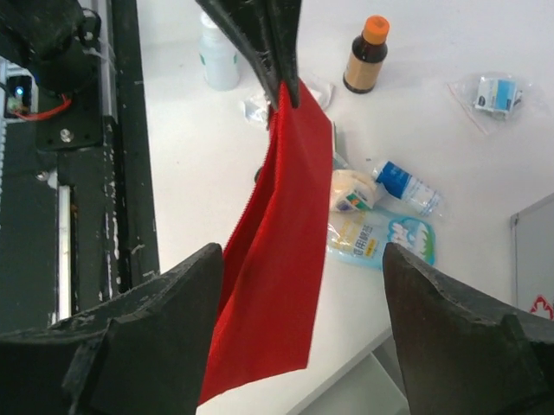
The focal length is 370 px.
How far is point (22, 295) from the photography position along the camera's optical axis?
389 mm

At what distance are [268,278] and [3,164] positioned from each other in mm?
404

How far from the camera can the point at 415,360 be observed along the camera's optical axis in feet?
0.336

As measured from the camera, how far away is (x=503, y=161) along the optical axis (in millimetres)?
465

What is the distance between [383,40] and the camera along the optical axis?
16.54 inches

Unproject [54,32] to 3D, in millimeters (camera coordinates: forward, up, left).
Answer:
(381, 172, 218)

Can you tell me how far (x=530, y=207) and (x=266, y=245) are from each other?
14.79 inches

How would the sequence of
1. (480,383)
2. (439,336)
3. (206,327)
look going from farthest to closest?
1. (206,327)
2. (439,336)
3. (480,383)

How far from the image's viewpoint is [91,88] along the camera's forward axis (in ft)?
1.550

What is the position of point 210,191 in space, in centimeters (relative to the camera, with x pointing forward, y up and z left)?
(44.0, 1.9, 7.6)

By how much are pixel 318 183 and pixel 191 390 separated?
139 mm

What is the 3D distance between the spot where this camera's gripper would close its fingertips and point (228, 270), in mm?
35

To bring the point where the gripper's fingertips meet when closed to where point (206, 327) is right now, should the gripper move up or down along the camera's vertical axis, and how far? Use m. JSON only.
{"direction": "down", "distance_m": 0.022}

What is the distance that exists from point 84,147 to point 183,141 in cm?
11.2

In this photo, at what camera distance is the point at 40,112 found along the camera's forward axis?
1.508 feet

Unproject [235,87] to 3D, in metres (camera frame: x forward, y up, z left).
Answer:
(0.493, 0.157, 0.053)

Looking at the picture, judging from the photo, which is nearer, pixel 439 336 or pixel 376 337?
pixel 439 336

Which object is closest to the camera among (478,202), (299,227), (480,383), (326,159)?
(480,383)

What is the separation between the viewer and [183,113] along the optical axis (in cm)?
47.7

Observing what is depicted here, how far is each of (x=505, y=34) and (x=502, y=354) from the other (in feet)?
2.143

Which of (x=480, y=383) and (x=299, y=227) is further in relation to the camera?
(x=299, y=227)

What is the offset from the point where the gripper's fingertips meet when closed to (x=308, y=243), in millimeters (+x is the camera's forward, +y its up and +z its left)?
(68, -4, -8)

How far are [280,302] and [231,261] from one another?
0.055m

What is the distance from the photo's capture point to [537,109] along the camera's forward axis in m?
0.497

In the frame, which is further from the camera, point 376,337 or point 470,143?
point 470,143

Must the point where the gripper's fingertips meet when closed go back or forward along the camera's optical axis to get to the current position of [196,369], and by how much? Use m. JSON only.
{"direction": "back", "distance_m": 0.037}

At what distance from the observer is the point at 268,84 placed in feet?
0.565
